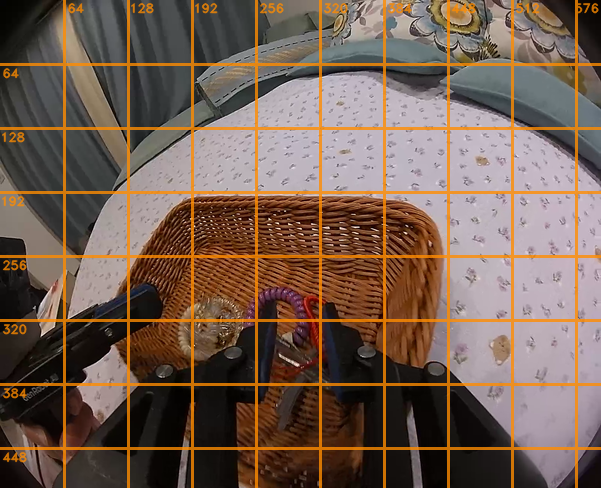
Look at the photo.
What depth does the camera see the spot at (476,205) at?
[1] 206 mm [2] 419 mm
[1] 206 mm
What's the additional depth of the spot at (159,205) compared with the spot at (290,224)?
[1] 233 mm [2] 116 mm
[1] 233 mm
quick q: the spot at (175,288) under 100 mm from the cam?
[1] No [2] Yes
[1] No
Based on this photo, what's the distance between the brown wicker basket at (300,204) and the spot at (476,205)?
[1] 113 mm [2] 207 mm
[2] 207 mm
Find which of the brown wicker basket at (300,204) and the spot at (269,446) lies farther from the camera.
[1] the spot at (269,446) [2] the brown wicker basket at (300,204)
[2] the brown wicker basket at (300,204)
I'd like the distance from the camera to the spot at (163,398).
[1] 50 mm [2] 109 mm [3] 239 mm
[1] 50 mm
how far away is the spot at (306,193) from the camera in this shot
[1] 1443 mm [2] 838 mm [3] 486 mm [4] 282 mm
[4] 282 mm
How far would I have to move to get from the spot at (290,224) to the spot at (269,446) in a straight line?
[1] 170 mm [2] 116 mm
[1] 170 mm
